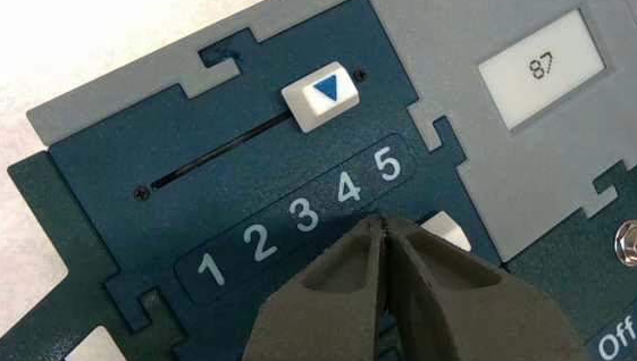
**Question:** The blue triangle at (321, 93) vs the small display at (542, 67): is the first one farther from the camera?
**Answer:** No

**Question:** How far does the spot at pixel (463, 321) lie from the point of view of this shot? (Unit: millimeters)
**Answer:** Close to 78mm.

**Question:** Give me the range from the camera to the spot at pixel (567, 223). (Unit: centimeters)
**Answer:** Its depth is about 16.8cm.

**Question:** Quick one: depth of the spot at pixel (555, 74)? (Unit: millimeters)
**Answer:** Its depth is about 166mm.

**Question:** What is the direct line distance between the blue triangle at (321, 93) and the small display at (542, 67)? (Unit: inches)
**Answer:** 3.4in

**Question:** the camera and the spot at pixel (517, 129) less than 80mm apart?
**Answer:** No

